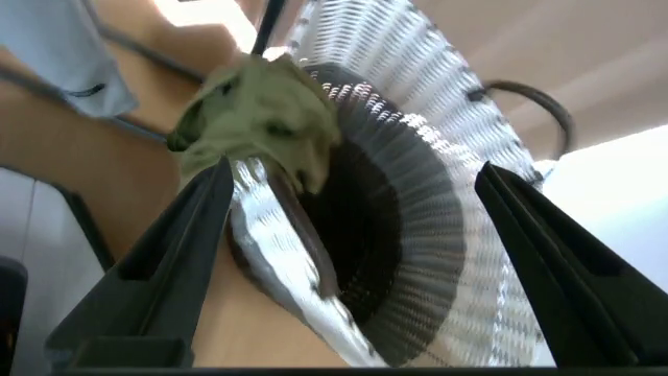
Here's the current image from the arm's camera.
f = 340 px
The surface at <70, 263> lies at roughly 0.401m from the camera.
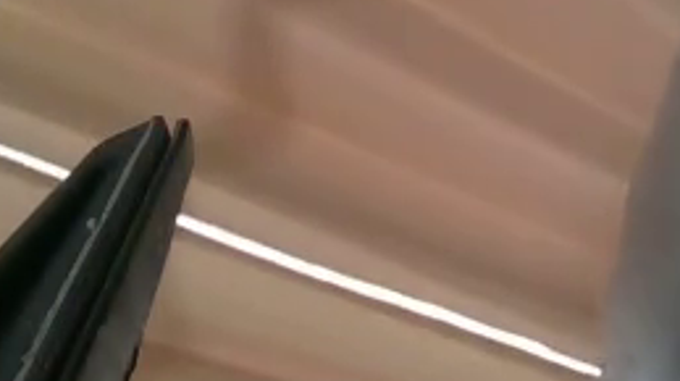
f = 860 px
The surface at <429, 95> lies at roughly 0.836m from the camera.
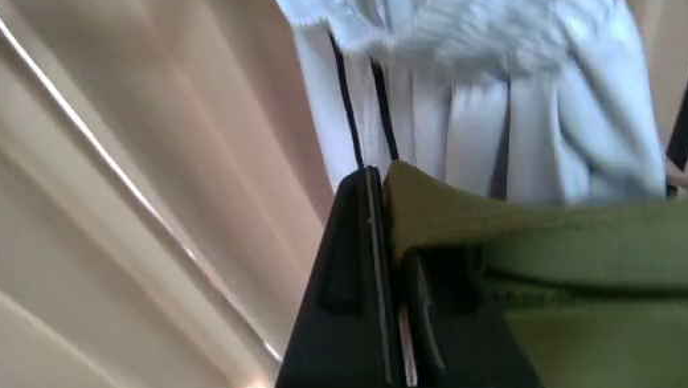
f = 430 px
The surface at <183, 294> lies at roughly 0.738m from the camera.
